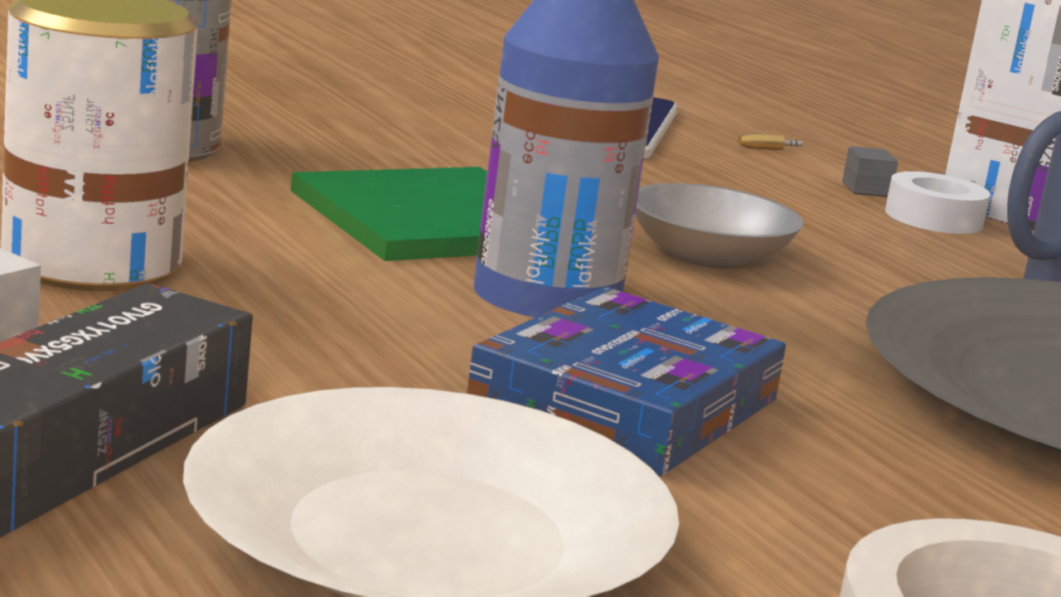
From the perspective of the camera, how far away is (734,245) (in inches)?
33.02

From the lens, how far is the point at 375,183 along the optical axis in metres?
0.891

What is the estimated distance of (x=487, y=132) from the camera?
1.059m

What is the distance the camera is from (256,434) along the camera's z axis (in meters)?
0.579

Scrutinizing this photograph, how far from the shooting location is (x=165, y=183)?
2.384 feet

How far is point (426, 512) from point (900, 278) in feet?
1.286

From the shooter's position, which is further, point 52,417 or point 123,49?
point 123,49

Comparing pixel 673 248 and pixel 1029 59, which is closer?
pixel 673 248

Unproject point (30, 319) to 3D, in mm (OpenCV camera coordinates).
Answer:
(-180, 8, 646)

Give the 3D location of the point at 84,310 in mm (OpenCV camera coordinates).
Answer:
(-151, 4, 609)

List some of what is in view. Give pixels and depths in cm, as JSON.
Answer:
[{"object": "plug", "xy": [766, 142], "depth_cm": 110.1}, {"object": "tile", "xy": [401, 208], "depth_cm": 85.7}]

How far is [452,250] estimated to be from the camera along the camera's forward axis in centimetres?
82.7

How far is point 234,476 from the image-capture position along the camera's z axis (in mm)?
553

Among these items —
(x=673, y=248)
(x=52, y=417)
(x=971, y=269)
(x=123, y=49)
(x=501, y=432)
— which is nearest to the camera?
(x=52, y=417)

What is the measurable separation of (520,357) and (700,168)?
41.7cm

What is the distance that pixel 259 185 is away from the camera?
0.897 meters

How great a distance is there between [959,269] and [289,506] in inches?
18.38

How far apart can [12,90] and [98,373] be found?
0.198 meters
